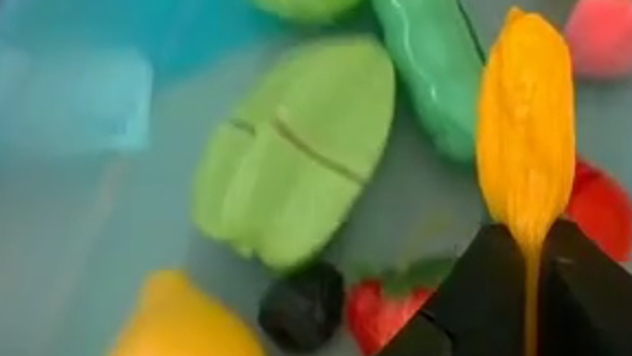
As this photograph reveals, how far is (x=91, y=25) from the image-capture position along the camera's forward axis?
0.241 meters

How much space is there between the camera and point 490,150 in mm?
102

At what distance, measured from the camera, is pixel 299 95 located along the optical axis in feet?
0.671

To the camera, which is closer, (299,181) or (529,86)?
(529,86)

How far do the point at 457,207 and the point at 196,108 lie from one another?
0.096 meters

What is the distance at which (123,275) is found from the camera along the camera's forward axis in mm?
238

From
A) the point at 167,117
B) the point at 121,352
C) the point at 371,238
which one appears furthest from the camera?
the point at 167,117

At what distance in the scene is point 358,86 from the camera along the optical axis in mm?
209

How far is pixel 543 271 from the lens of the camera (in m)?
0.085

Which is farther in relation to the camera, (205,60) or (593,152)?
(205,60)

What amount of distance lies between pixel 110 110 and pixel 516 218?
0.602 ft

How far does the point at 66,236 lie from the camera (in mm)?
240

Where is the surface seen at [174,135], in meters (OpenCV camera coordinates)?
(-0.046, -0.015, 0.252)

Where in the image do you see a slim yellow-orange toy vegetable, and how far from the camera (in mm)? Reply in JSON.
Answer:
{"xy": [525, 137], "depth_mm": 97}

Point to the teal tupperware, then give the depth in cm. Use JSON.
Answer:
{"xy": [40, 104], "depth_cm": 23.9}

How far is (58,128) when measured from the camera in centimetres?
24.1

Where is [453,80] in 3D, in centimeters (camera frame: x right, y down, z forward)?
(4.2, -3.0, 21.1)

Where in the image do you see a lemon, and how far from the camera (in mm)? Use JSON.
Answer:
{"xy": [185, 341], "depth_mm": 193}

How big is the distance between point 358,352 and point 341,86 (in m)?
0.078

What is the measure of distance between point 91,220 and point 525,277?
0.184 m
